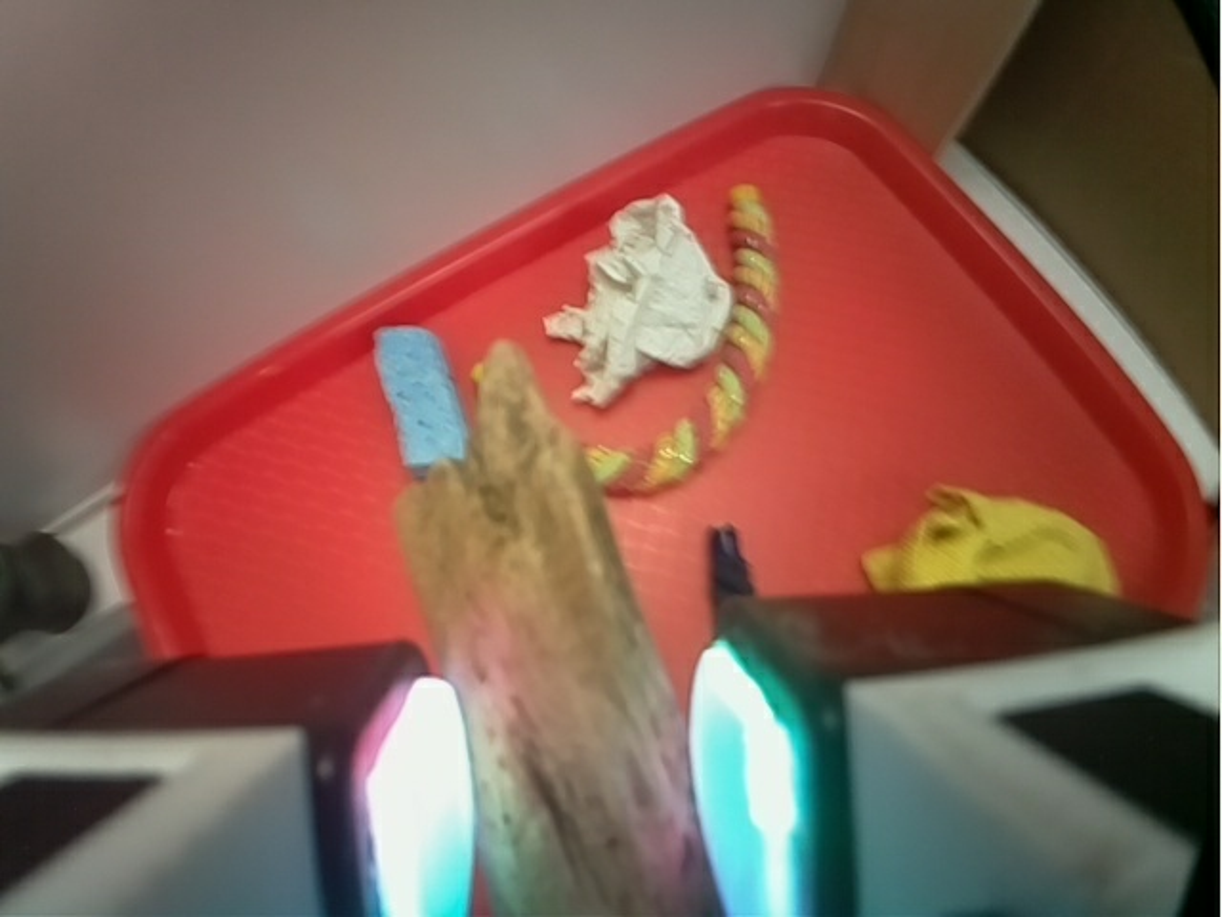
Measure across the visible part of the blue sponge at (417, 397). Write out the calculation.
Physical size ≈ 2.9 cm
Opposite edges: (391, 405), (455, 386)
Size in pixels = √((455 − 391)² + (405 − 386)²) = 67 px
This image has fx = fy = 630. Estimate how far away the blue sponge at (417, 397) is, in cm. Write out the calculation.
Distance = focal length × physical size ÷ size in pixels = 630 × 2.9 ÷ 67 = 27.3 cm
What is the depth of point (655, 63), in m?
0.288
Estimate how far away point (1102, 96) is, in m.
0.260
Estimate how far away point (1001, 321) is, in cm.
28.5
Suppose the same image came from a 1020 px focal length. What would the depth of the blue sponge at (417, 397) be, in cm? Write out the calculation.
Distance = focal length × physical size ÷ size in pixels = 1020 × 2.9 ÷ 67 = 44.1 cm
